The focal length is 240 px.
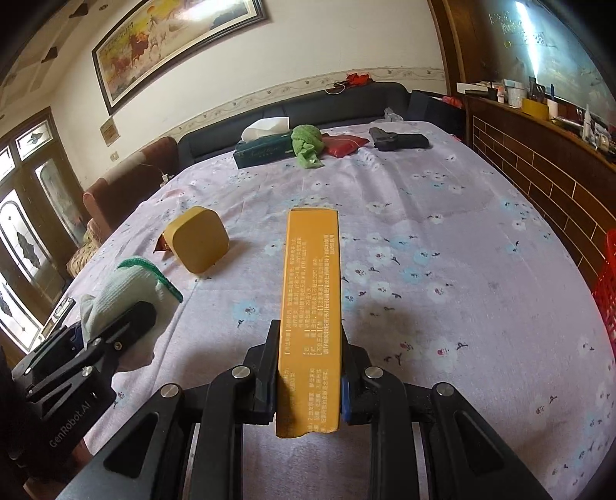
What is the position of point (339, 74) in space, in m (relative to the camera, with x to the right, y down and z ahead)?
(0.253, -1.346, 1.245)

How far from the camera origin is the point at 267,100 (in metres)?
1.460

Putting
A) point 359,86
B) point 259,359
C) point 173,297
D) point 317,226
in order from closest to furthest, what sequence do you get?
point 259,359
point 317,226
point 173,297
point 359,86

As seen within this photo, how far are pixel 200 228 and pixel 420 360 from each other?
23.9cm

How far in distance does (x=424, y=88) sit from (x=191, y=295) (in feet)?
6.099

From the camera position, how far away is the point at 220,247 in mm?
265

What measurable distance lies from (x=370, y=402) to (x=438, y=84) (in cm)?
193.0

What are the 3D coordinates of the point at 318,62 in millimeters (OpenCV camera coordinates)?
(105, -1431, 1211)

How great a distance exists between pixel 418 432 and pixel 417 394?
0.196 ft

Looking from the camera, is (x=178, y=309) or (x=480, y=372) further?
(x=178, y=309)

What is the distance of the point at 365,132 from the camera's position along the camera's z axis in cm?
53.8

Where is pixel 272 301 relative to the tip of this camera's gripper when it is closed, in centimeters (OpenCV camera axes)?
(-2.8, -0.5, 7.3)

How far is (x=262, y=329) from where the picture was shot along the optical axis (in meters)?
0.183

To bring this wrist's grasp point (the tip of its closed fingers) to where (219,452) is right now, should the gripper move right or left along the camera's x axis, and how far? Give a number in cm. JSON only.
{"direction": "left", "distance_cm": 2.2}

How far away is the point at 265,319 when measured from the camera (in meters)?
0.190

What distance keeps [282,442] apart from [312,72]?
74.21 inches

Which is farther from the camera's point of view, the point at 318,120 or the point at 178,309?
the point at 318,120

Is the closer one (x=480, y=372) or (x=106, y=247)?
(x=480, y=372)

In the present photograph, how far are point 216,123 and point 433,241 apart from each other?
6.177ft

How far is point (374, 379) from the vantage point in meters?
0.072

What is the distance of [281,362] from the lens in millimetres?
83

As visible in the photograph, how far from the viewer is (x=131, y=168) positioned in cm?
131.8

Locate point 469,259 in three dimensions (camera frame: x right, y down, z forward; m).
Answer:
(0.150, -0.005, 0.176)

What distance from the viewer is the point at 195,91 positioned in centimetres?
143.0

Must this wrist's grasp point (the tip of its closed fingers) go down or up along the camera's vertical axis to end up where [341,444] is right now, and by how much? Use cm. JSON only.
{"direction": "down", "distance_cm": 6.6}

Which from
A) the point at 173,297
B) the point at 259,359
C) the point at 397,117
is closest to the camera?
the point at 259,359

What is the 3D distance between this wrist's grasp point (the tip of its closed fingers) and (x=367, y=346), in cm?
5.1
